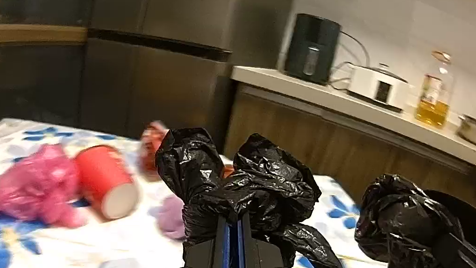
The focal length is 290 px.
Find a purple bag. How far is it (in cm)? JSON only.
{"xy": [172, 218], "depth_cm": 29.7}
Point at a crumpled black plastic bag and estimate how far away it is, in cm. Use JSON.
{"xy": [261, 180], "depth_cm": 13.6}
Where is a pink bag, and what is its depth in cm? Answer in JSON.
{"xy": [37, 185], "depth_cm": 24.3}
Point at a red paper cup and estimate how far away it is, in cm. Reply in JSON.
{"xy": [107, 180], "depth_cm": 29.4}
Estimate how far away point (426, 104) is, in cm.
103.7
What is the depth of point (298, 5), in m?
1.349
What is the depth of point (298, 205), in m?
0.134
